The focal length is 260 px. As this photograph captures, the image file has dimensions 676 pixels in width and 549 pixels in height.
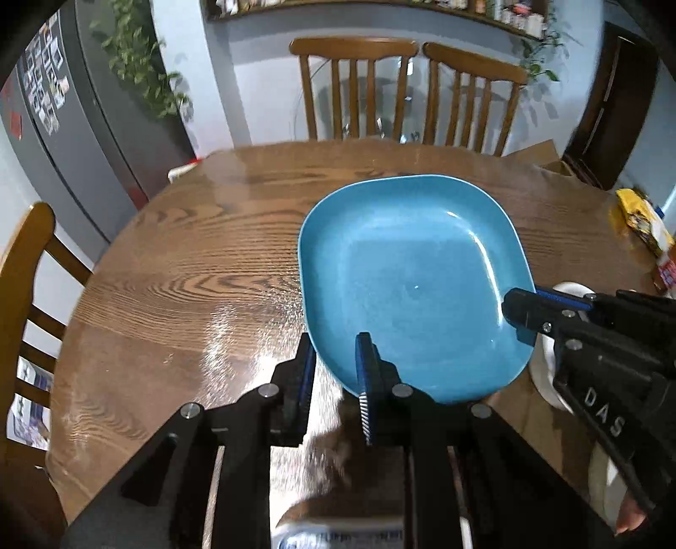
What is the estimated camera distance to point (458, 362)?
12.4 centimetres

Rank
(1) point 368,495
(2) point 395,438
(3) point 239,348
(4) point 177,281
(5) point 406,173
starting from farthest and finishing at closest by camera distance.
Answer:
(5) point 406,173
(4) point 177,281
(3) point 239,348
(1) point 368,495
(2) point 395,438

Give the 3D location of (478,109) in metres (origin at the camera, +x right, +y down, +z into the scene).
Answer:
(0.559, -0.675, 0.777)

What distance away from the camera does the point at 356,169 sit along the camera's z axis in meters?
0.317

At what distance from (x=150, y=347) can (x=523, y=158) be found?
61.79 inches

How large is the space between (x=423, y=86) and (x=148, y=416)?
4.085 feet

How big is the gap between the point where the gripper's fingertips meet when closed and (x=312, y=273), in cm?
4.0

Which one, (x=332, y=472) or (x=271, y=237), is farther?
(x=271, y=237)

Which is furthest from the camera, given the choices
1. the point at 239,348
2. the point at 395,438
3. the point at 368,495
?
the point at 239,348

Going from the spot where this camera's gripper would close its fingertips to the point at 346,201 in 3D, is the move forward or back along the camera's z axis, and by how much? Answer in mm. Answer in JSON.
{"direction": "forward", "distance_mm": 27}

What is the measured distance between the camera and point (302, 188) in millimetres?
299

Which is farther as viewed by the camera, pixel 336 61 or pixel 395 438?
pixel 336 61

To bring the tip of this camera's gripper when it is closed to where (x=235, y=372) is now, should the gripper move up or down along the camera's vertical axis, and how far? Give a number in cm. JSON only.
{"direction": "down", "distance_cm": 4.2}

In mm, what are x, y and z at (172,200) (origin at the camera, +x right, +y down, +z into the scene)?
(-245, -111, 311)

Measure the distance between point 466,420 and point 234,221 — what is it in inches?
11.18

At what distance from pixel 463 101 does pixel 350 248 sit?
1010mm

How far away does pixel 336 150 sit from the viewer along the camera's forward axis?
0.344 meters

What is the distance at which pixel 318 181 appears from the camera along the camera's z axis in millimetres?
304

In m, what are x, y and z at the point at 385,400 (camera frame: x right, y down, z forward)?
(0.014, 0.040, 0.075)

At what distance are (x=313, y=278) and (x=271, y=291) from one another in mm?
97

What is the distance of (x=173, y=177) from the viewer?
0.829 m

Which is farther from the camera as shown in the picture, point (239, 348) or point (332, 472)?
point (239, 348)

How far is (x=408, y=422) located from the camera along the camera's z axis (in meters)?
0.064

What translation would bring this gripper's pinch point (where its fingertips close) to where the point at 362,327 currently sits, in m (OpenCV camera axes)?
(0.013, -0.007, 0.007)

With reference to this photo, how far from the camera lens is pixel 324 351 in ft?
0.399

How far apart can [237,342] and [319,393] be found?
79 mm

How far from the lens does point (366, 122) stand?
33.88 inches
